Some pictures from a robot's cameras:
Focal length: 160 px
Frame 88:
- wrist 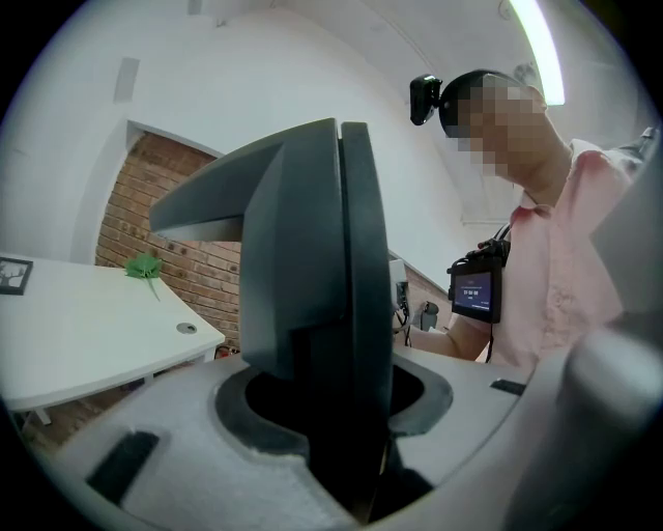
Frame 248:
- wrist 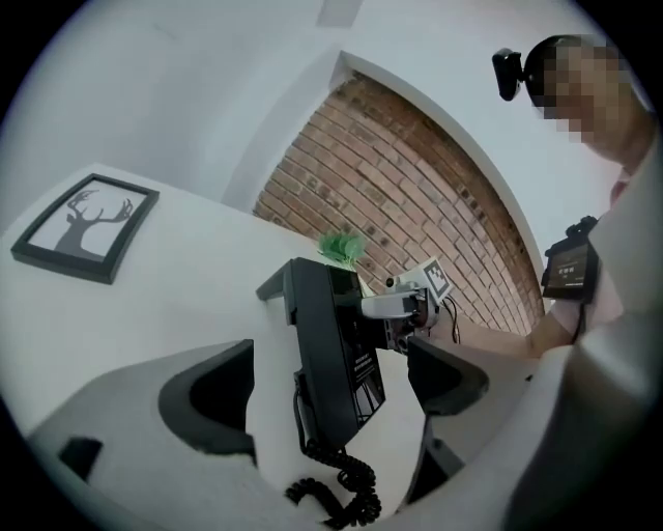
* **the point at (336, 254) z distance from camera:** 0.49 meters
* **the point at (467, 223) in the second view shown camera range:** 0.57 meters
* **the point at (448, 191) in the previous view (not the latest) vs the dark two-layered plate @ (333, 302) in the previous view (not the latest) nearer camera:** the dark two-layered plate @ (333, 302) in the previous view (not the latest)
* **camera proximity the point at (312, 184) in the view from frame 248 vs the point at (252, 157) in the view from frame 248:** the point at (252, 157) in the view from frame 248
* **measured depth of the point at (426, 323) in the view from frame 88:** 1.99 meters
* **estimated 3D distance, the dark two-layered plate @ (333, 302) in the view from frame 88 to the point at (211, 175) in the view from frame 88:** 0.13 meters
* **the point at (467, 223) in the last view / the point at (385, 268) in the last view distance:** 0.44 meters
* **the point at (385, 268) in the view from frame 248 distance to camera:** 0.69 meters
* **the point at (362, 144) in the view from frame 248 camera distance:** 0.55 meters
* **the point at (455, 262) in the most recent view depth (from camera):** 0.63 meters
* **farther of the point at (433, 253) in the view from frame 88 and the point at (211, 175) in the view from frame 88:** the point at (433, 253) in the view from frame 88
